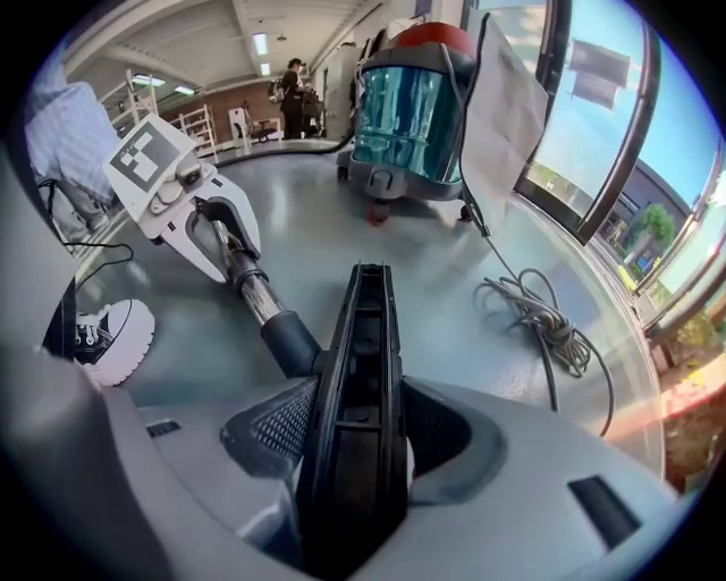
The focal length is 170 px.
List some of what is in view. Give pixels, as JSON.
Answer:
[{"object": "nozzle", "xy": [361, 376]}]

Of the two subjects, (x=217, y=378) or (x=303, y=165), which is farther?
(x=303, y=165)

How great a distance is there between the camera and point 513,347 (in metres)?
0.19

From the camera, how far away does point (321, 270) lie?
24.7cm

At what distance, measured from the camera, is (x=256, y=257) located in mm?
194

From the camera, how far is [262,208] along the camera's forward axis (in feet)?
1.20

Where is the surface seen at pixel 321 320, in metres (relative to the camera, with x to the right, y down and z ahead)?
(-0.047, 0.033, 0.197)

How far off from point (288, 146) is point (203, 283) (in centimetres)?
167.2

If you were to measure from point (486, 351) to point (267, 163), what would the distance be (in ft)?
3.76

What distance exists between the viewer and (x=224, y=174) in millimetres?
649

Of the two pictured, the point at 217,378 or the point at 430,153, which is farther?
the point at 430,153

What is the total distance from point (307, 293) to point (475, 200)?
0.27 metres

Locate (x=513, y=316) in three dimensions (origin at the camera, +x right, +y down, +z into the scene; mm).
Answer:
(253, 39, 230)

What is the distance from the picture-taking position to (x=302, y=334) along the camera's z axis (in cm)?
13.2

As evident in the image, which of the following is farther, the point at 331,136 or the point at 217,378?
the point at 331,136

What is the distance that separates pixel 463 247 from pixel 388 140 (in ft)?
0.92

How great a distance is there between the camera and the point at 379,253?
0.930 feet

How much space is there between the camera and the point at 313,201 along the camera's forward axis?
39.6cm
